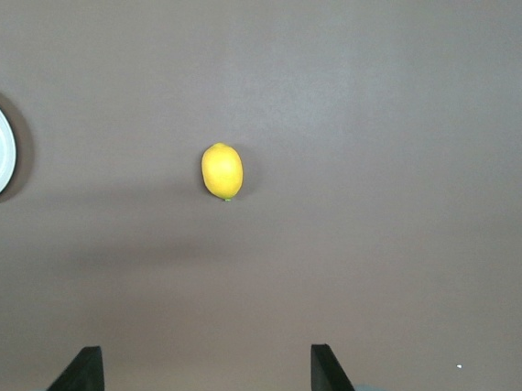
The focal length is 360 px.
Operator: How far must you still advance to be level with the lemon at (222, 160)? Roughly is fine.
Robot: approx. 38 centimetres
